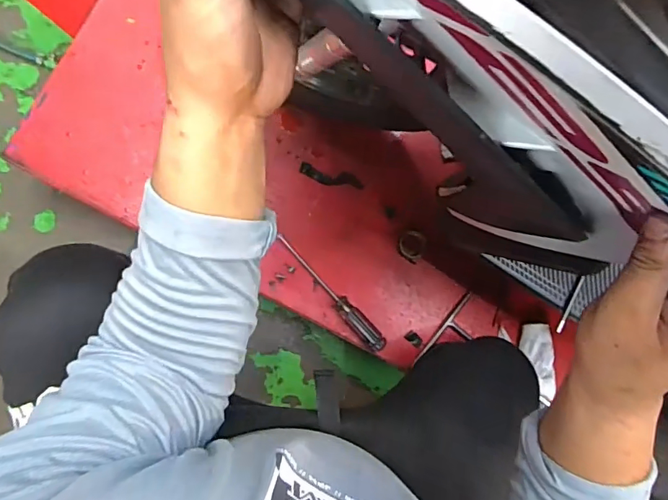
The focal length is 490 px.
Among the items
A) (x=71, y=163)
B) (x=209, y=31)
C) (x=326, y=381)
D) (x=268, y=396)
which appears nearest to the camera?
(x=209, y=31)

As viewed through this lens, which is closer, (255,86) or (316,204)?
(255,86)

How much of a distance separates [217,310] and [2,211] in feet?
2.480

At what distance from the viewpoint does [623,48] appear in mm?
174

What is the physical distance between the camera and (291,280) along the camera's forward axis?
783 millimetres

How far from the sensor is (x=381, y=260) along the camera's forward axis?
79.3 centimetres

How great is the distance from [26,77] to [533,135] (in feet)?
3.165

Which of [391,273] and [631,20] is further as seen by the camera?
[391,273]

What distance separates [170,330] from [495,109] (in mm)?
252

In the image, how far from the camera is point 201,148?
0.261m

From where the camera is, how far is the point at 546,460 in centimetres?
35.3

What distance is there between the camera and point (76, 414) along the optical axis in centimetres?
27.0

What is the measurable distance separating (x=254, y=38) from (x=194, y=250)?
0.426 ft

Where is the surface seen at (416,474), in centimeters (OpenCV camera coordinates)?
(9.4, 25.8, 55.7)

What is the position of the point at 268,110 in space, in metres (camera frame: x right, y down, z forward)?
(-0.037, -0.079, 0.273)

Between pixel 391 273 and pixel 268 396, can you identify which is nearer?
pixel 391 273

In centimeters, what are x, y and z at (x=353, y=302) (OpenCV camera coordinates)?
(3.2, 8.7, 79.4)

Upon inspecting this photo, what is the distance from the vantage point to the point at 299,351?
3.032 feet

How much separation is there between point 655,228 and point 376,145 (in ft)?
1.860

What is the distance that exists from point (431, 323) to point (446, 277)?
0.081 metres

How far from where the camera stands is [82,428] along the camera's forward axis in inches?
10.43

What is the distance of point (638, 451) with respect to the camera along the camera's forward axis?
1.064 ft

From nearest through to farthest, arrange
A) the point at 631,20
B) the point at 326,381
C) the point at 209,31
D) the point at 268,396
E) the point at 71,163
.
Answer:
the point at 631,20 → the point at 209,31 → the point at 326,381 → the point at 71,163 → the point at 268,396
